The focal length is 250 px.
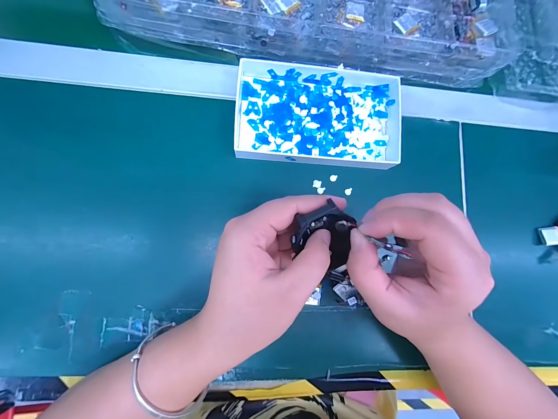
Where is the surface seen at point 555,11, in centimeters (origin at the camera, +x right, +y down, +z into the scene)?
(32.1, -23.0, 28.8)

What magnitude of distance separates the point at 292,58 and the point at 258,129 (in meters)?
0.10

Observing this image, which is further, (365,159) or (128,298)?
(365,159)

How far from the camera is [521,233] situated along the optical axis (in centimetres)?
30.8

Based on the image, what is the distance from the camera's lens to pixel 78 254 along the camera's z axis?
0.789 feet

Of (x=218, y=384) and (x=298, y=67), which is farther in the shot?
(x=298, y=67)

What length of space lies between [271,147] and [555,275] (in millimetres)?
375

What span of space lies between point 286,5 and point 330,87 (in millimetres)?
95

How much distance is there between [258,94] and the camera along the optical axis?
0.28 metres

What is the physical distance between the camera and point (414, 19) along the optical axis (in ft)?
0.92

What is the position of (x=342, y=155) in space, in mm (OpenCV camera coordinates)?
(71, -61, 281)

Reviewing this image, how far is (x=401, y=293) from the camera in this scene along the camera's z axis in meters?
0.15

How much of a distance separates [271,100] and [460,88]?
0.24 metres

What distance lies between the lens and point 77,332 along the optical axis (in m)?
0.23

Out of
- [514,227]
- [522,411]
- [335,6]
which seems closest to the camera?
[522,411]

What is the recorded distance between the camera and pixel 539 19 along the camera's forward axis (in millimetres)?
311

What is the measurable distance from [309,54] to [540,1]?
0.29 meters

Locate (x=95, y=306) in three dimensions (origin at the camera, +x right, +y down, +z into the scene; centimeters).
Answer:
(-17.3, 9.1, 23.3)

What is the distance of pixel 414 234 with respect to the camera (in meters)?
0.14

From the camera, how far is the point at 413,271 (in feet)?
0.52

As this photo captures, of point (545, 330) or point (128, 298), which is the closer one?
point (128, 298)

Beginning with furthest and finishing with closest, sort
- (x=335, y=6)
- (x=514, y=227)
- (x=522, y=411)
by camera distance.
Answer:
(x=514, y=227)
(x=335, y=6)
(x=522, y=411)

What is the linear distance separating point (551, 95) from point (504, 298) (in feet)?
0.85
